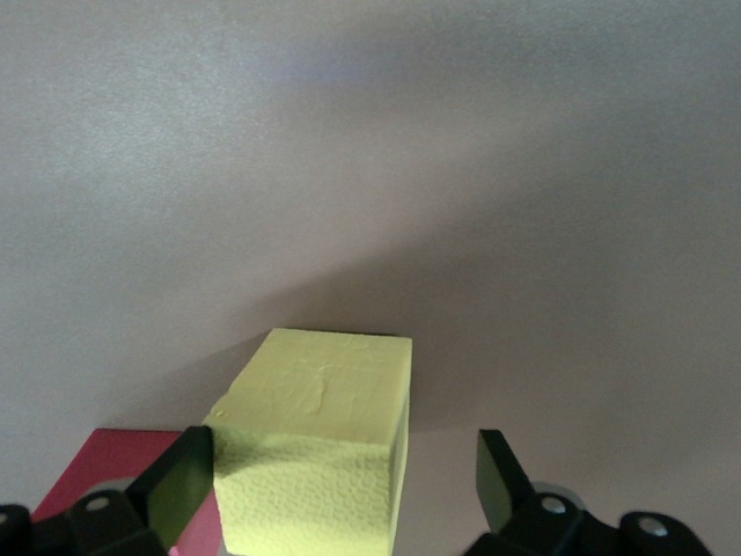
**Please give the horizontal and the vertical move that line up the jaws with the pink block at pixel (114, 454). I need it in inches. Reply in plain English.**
4.3 inches to the left and 0.8 inches down to line up with the pink block at pixel (114, 454).

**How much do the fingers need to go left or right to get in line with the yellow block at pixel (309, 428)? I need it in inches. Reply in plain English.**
Roughly 0.4 inches to the left.

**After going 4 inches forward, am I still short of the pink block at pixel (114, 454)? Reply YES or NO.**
NO

